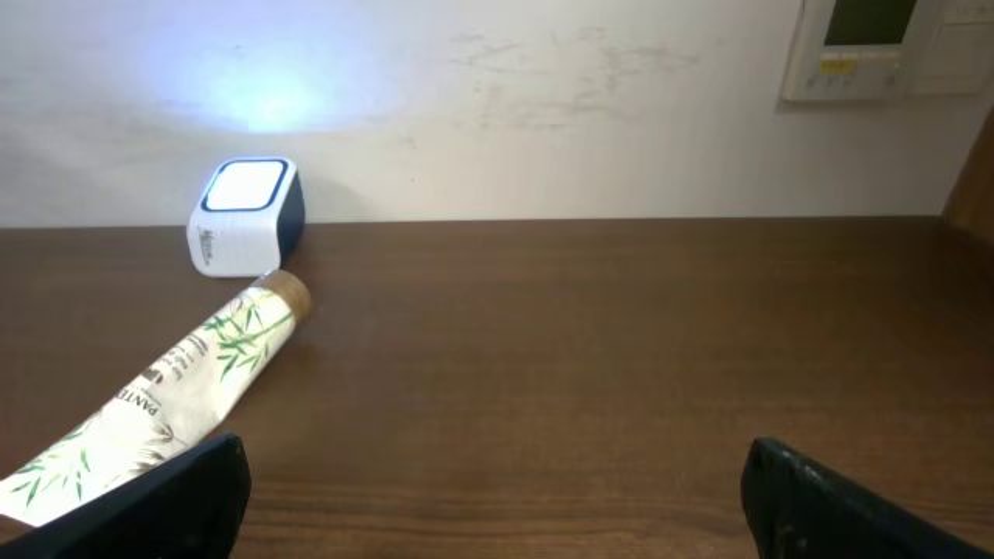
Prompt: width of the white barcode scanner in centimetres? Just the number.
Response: 11.4

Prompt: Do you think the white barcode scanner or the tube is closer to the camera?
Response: tube

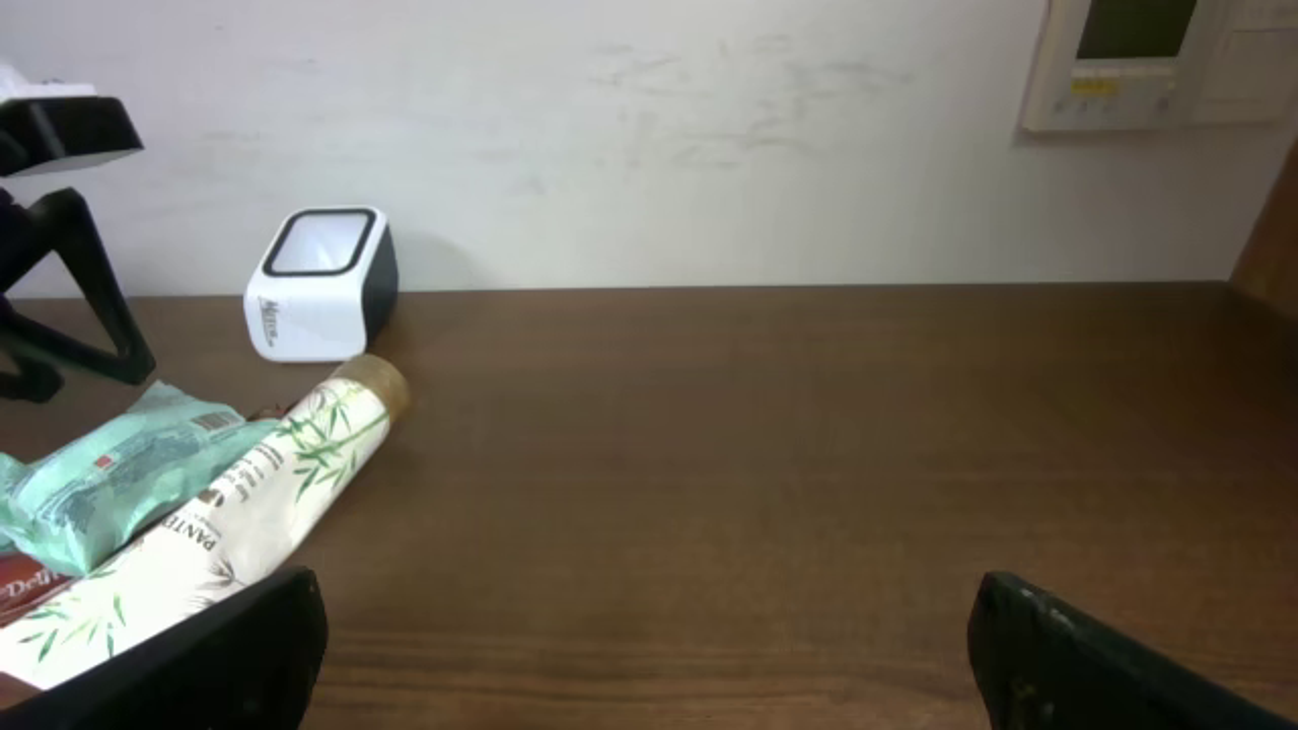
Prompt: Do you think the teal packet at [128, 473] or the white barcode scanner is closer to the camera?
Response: teal packet

